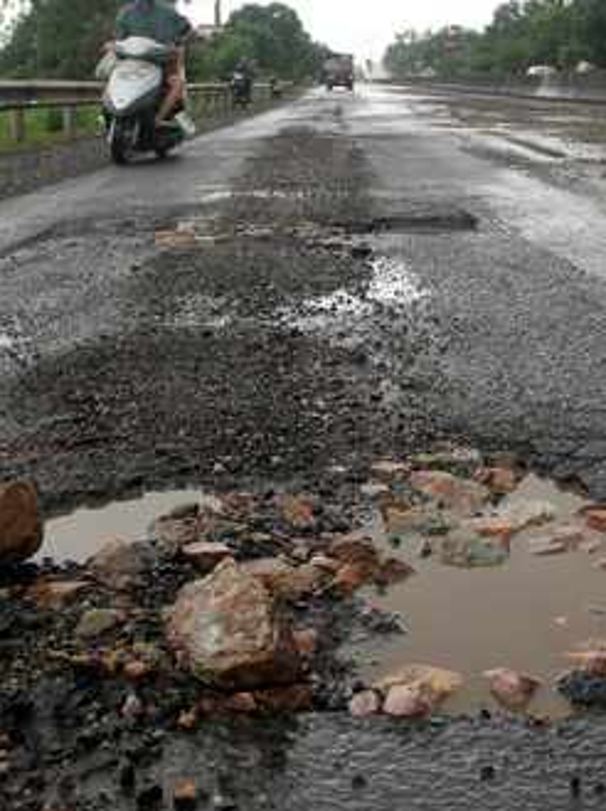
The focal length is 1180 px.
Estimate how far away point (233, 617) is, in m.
1.932
